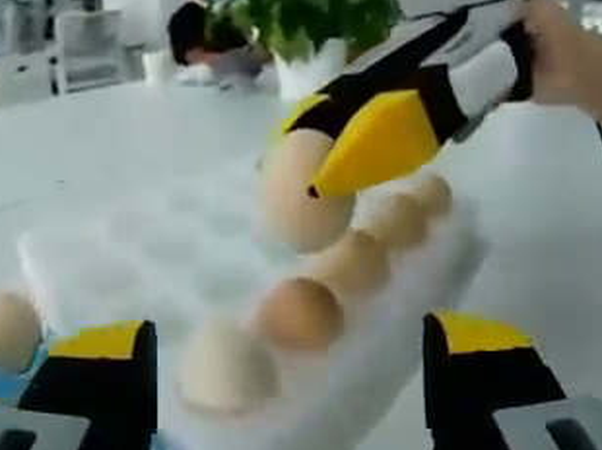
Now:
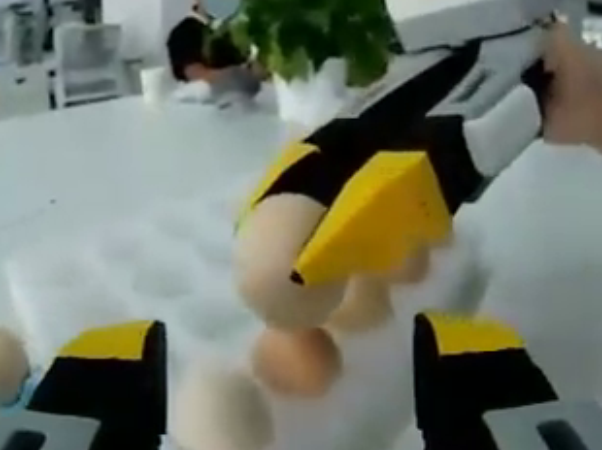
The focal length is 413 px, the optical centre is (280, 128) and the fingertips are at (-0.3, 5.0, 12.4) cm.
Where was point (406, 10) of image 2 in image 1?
out of view
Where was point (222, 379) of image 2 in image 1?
[230, 336]
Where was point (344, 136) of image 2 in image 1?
[351, 87]
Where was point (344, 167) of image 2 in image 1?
[350, 107]
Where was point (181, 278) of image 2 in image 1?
[191, 246]
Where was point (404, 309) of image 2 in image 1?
[404, 274]
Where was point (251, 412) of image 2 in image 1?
[258, 367]
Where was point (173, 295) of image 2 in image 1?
[183, 262]
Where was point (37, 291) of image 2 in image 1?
[49, 264]
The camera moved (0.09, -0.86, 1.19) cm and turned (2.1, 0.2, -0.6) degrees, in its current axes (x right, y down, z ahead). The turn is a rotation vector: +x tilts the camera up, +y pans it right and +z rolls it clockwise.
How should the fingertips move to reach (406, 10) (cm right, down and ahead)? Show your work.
In image 1: out of view, so can't triangulate
Depth by eye ≈ 19.0 cm
Right of the camera ≈ 6.2 cm
Down from the camera ≈ -5.8 cm
From the fingertips = (right, down, depth) - fingertips = (6.2, -5.8, 19.0) - (-0.3, 5.0, 12.4) = (6.5, -10.8, 6.6) cm
Would closing now pinch that exact spot? no
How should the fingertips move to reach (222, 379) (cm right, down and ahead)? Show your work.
In image 1: (230, 336)
Lens distortion: too large to triangulate
Depth by eye ≈ 14.6 cm
Right of the camera ≈ -2.4 cm
Down from the camera ≈ 10.3 cm
From the fingertips = (right, down, depth) - fingertips = (-2.4, 10.3, 14.6) - (-0.3, 5.0, 12.4) = (-2.1, 5.3, 2.2) cm
Would closing now pinch that exact spot? no
